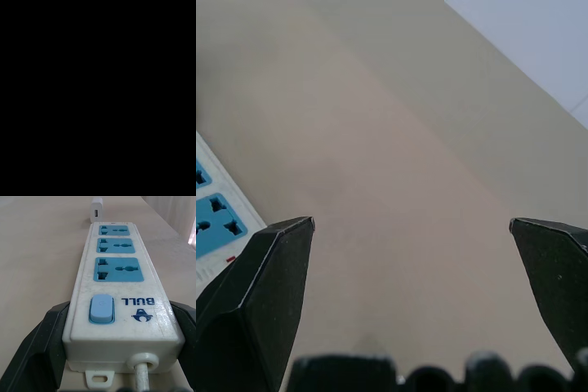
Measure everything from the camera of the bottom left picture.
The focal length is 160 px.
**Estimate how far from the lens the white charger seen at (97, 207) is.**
27.2 cm

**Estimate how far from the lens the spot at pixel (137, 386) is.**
7.4 cm

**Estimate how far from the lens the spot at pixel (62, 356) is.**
7.5 cm

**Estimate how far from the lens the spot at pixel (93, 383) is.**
8.6 cm

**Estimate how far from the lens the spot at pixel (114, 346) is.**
7.4 cm

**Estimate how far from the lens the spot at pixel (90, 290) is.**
9.7 cm

